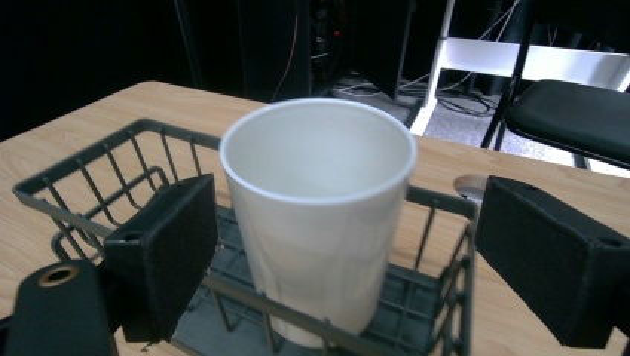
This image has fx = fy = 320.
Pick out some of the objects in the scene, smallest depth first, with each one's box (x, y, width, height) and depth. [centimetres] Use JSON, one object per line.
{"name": "white plastic cup", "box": [220, 98, 198, 236], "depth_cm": 16.9}
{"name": "black chair", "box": [481, 0, 149, 169], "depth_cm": 77.6}
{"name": "white metal frame", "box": [410, 0, 220, 135], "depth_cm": 140.8}
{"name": "black computer cabinet", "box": [238, 0, 177, 102], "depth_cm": 144.5}

